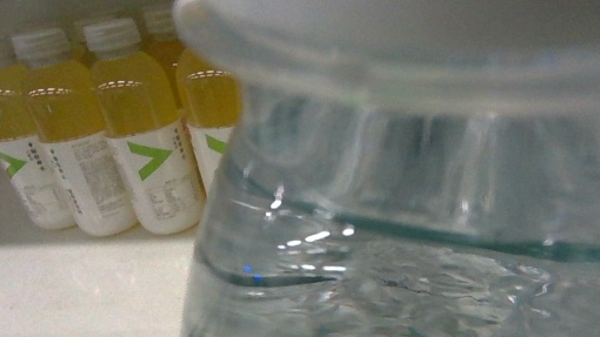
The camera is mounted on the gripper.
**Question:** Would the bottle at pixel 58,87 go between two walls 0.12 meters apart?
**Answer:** yes

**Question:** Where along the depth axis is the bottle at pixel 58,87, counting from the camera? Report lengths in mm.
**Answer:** 383

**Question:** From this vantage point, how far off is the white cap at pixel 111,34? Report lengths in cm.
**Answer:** 36

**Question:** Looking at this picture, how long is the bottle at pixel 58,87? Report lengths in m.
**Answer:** 0.18

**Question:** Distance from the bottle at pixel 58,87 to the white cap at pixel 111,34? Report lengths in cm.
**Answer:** 7

